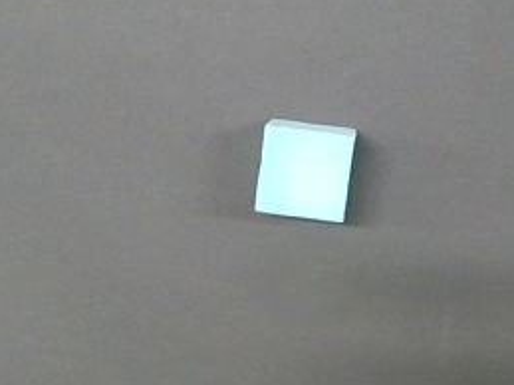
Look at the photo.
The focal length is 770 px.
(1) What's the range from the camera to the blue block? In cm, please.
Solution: 50.8
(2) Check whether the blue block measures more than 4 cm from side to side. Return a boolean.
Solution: true
